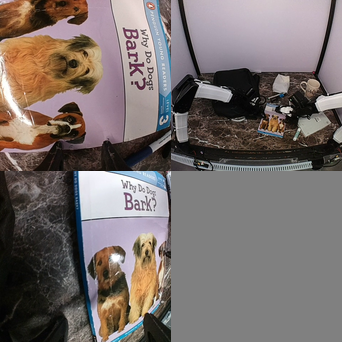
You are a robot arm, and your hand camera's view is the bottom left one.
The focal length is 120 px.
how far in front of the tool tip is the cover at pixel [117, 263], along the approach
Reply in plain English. Moving straight along its axis, the tool tip reaches the level of the cover at pixel [117, 263] after 37 mm.
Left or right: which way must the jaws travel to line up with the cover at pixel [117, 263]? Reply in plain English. The lateral correction needed for the cover at pixel [117, 263] is to the right.
